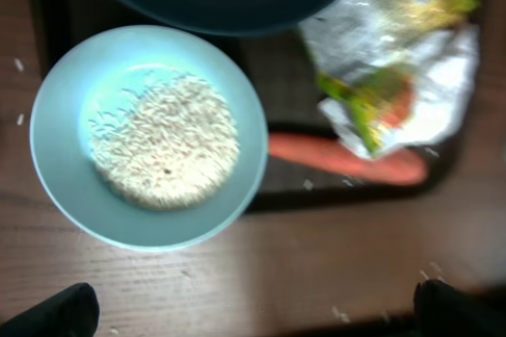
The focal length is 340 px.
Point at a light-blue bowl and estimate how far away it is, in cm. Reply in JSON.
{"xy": [101, 69], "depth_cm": 19.1}
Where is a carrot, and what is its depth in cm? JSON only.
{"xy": [320, 153], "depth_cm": 23.1}
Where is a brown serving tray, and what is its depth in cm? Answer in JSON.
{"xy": [73, 15], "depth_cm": 18.9}
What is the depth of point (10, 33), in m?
0.184
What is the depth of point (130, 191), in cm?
21.4
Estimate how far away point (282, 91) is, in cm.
23.1
